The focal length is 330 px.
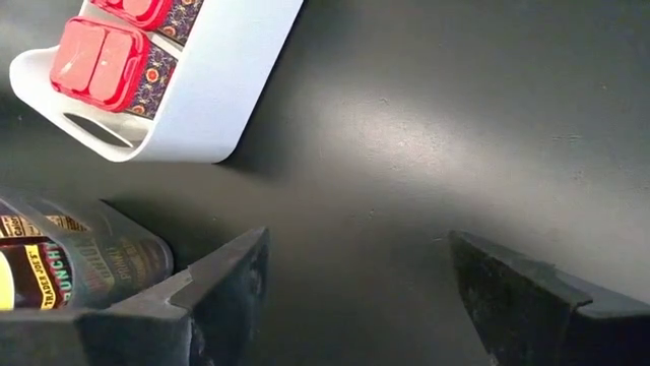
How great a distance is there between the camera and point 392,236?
20.7cm

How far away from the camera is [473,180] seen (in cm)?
19.3

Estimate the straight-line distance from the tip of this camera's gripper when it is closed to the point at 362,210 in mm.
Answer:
107

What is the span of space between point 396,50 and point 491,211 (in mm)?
118

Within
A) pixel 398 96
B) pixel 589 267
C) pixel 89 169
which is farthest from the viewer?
pixel 89 169

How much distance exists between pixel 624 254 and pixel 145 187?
33.2 cm

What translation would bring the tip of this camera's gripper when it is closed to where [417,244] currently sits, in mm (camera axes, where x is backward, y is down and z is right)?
(-92, 17, 44)

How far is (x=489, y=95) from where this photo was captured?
194 mm

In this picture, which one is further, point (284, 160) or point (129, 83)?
point (284, 160)

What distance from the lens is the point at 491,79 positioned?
194mm

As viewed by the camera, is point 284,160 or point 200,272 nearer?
point 200,272

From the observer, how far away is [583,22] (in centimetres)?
18.0

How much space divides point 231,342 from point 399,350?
0.153 meters

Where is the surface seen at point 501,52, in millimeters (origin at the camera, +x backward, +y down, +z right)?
(-193, -79, 103)

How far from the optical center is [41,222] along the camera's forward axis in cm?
20.3

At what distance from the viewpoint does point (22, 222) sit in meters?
0.200

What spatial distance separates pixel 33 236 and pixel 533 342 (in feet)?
0.835

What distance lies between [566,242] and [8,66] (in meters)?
0.557

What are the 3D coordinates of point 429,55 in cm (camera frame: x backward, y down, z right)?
(-20.8, -8.3, 6.4)

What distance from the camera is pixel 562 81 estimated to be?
181 mm

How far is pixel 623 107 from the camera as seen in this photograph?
17.1 centimetres

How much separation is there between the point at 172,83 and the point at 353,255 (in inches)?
5.71

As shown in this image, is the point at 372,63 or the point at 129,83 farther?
the point at 372,63

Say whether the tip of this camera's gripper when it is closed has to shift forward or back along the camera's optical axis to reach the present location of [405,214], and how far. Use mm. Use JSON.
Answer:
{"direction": "forward", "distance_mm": 96}

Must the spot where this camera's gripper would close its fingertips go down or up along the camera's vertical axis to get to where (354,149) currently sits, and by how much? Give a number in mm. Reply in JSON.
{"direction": "up", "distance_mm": 42}

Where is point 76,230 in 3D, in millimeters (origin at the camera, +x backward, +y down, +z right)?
(-214, 29, -165)

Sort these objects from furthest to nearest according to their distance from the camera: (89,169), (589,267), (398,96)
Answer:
(89,169), (398,96), (589,267)
